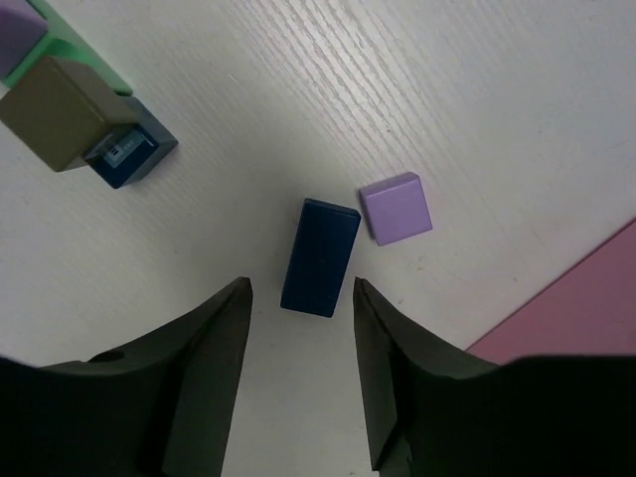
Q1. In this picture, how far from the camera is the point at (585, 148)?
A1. 8.0 in

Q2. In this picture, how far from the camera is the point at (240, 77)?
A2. 7.4 in

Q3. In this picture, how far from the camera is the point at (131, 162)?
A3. 6.7 in

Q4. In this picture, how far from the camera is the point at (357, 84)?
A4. 7.5 in

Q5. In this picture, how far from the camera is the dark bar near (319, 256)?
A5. 8.0 in

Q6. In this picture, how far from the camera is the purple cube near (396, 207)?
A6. 7.7 in

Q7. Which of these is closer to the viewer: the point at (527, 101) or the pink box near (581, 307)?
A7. the point at (527, 101)

